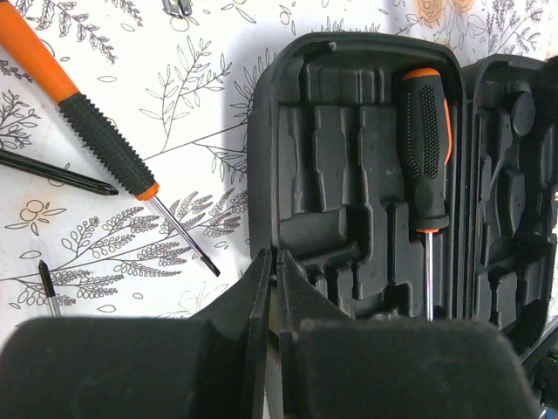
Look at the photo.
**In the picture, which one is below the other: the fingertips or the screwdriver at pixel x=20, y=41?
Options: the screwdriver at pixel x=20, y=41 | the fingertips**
the fingertips

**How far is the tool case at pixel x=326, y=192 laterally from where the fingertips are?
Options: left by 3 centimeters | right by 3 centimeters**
right by 3 centimeters

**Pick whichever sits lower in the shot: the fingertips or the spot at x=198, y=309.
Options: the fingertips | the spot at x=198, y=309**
the spot at x=198, y=309

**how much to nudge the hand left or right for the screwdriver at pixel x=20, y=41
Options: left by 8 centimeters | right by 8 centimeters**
left by 8 centimeters

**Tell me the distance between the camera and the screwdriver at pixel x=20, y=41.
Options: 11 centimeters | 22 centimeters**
11 centimeters

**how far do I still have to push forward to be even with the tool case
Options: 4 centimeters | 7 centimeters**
4 centimeters

